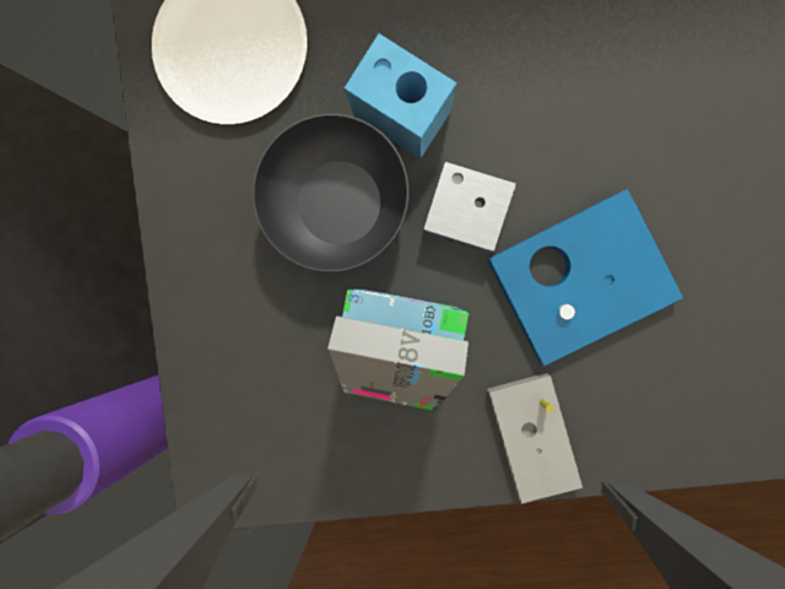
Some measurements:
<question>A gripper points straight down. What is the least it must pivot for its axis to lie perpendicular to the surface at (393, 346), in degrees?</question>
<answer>25</answer>
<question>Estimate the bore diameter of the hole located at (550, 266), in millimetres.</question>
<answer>35</answer>
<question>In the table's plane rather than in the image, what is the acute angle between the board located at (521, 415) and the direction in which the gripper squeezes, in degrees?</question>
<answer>73</answer>
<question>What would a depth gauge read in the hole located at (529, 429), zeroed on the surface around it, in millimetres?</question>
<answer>8</answer>
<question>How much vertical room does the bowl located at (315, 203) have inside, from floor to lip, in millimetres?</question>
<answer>42</answer>
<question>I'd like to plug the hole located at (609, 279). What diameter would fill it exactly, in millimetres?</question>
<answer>9</answer>
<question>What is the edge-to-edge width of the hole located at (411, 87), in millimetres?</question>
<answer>24</answer>
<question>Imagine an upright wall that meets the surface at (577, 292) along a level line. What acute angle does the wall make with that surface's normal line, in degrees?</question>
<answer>0</answer>
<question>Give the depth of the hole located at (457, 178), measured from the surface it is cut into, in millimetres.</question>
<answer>9</answer>
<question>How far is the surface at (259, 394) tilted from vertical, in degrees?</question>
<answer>90</answer>
